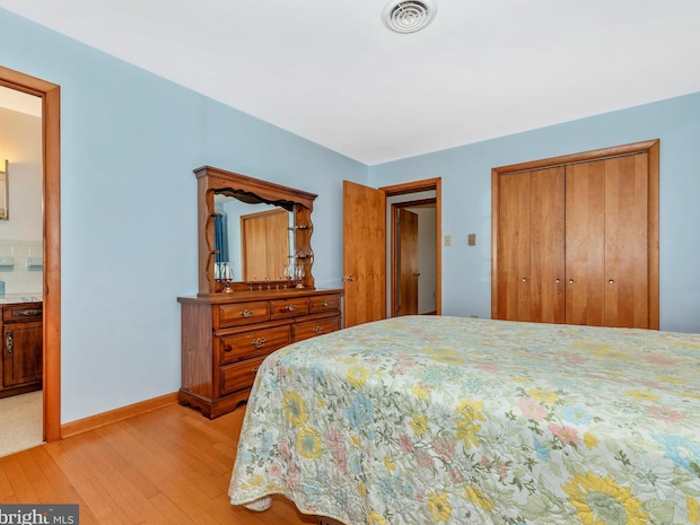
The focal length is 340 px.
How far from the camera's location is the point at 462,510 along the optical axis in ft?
2.88

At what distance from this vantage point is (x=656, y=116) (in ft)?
9.18

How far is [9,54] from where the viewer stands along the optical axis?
184 cm

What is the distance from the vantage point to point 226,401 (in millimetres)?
2304

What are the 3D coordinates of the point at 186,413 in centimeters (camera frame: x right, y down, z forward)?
(-110, 102, 231)

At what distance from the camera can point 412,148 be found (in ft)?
12.8

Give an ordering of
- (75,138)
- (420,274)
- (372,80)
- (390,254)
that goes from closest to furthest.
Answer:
1. (75,138)
2. (372,80)
3. (390,254)
4. (420,274)

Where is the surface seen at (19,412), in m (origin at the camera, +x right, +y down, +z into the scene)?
(-2.25, 1.02, 2.33)

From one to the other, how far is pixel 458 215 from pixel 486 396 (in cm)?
316

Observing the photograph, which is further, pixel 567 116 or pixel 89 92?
pixel 567 116

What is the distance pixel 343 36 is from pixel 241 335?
6.67 feet

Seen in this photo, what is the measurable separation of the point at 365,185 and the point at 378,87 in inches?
70.0

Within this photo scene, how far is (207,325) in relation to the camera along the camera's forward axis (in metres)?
2.28

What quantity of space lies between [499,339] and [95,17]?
268 centimetres

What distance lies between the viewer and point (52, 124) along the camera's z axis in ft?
6.44

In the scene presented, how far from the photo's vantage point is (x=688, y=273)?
106 inches

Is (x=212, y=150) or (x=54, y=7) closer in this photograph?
(x=54, y=7)

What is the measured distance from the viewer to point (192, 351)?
2.41 meters

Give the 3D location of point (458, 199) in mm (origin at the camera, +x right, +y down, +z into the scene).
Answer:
(1219, -707, 3787)

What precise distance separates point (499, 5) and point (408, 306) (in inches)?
178

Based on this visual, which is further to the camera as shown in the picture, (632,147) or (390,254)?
(390,254)

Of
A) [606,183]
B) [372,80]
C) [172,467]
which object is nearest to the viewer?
[172,467]

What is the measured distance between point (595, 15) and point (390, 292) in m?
3.72
